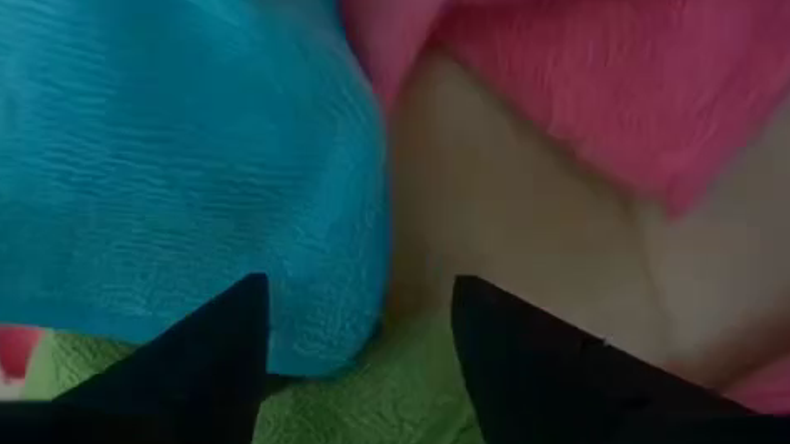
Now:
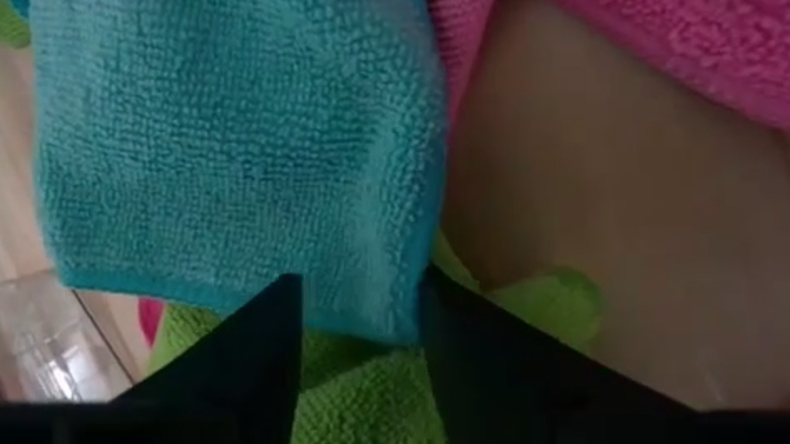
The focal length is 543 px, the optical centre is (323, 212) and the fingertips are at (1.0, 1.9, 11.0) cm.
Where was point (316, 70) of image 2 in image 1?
[271, 99]
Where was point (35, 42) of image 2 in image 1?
out of view
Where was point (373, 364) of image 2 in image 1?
[289, 392]
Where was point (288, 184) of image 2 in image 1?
[231, 213]
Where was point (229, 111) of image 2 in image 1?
[174, 134]
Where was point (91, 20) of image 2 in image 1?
[16, 25]
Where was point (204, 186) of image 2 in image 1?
[139, 211]
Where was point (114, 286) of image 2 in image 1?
[25, 318]
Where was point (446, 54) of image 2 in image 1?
[377, 100]
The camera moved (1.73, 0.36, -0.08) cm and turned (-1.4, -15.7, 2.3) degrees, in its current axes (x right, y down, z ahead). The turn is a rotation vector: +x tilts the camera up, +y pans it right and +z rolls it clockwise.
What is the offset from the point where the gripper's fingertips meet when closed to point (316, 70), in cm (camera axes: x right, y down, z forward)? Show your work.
Same point in image 1: (271, 99)
Lens distortion: small
With the camera's turn undone = (271, 99) rotated by (1.4, 15.7, -2.3) degrees = (416, 83)
Shift in x = 416 - 316 = 100 px
Pixels from centre = 416 - 323 = 93 px
Depth = (focal length * move right - pixels from centre * move ahead) / shift = (543 * 1.73 - 93 * (-0.08)) / 100 = (939.39 - (-7.44)) / 100 = 946.83 / 100 = 9.5 cm
Right of the camera = (x - centre x) * depth / focal length = (316 - 323) * 9.5 / 543 = -0.1 cm
Down from the camera = (y - centre y) * depth / focal length = (70 - 212) * 9.5 / 543 = -2.5 cm
Offset = (right, down, depth) - fingertips = (-0.1, -2.5, 9.5) - (1.0, 1.9, 11.0) = (-1.1, -4.4, -1.5) cm
Is that point where the fingertips would close? no
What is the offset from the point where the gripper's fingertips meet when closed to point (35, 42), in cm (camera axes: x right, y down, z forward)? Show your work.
Same point in image 1: out of view, so can't triangulate
Depth: about 12.1 cm
Right of the camera = (x - centre x) * depth / focal length = (35 - 323) * 12.1 / 543 = -6.4 cm
Down from the camera = (y - centre y) * depth / focal length = (42 - 212) * 12.1 / 543 = -3.8 cm
Offset = (right, down, depth) - fingertips = (-6.4, -3.8, 12.1) - (1.0, 1.9, 11.0) = (-7.4, -5.7, 1.1) cm
Is that point where the fingertips would close? no
